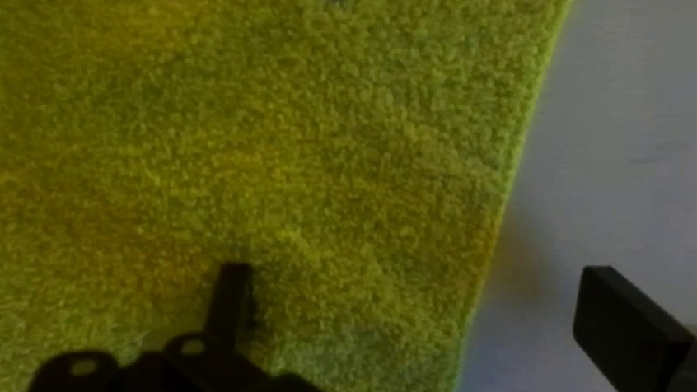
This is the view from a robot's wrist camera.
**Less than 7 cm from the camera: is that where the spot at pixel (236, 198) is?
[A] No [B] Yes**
A

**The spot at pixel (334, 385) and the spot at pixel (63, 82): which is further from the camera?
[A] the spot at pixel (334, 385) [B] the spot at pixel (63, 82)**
A

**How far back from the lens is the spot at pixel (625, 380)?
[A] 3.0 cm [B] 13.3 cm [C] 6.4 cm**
B

